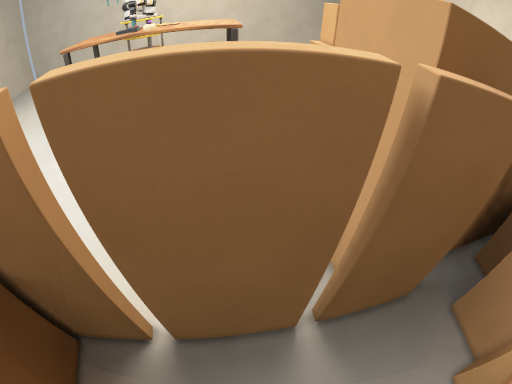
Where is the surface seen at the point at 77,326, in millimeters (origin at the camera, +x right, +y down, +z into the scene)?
(-667, 503, 696)

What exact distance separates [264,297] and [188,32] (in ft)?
17.418

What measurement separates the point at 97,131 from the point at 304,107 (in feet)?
0.852

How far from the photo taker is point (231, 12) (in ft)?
13.872

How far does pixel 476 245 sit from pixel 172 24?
125.42 inches

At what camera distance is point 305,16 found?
14.629 feet

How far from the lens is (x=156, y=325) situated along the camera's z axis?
0.875 m

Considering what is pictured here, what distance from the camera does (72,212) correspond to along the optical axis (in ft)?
4.213

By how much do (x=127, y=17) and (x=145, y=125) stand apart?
330.7 cm

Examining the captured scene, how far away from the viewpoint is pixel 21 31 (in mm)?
3044

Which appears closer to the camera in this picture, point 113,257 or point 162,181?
point 162,181

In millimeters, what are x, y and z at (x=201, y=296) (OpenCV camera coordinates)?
(-136, 261, 592)

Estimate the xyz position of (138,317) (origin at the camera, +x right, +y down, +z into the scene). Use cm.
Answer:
(-40.2, 42.9, 73.6)

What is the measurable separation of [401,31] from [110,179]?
2.422ft

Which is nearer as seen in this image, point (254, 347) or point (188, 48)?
point (188, 48)

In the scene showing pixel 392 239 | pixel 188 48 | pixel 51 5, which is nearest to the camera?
pixel 188 48

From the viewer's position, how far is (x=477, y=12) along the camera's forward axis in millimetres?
1693

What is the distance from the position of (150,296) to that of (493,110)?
0.885 meters

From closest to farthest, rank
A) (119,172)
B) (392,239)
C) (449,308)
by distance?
(119,172), (392,239), (449,308)

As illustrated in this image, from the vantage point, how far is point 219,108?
283 mm

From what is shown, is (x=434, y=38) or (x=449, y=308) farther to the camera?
(x=449, y=308)

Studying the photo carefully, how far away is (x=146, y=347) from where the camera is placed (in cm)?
79.9

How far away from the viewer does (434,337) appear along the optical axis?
815 mm
